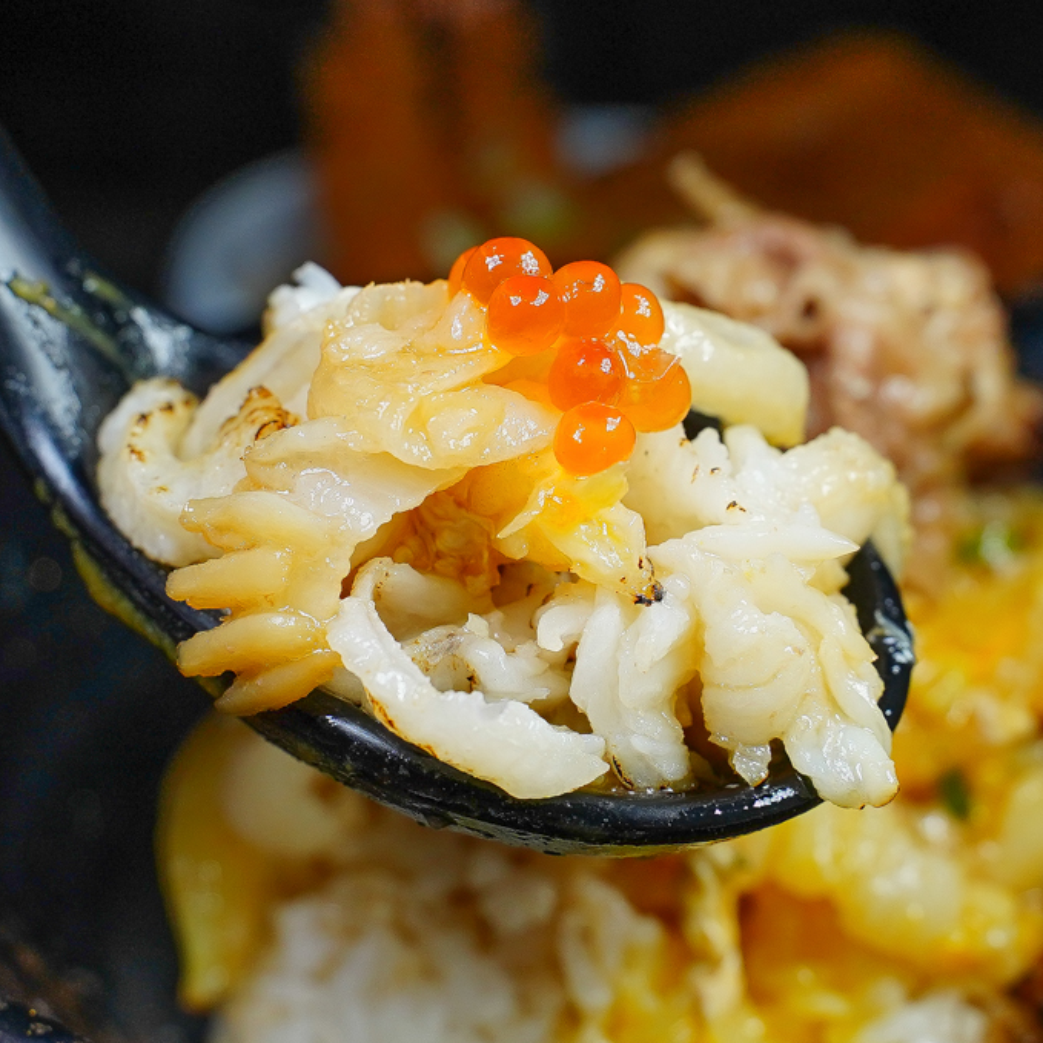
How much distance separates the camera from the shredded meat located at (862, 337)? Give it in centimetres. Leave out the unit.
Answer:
15
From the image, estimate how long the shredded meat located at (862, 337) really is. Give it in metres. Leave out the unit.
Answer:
0.04
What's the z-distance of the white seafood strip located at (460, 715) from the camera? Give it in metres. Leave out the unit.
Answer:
0.09
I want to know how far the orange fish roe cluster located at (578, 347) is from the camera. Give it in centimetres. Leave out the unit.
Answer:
9
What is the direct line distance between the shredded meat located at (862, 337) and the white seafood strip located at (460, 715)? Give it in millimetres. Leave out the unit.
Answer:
76
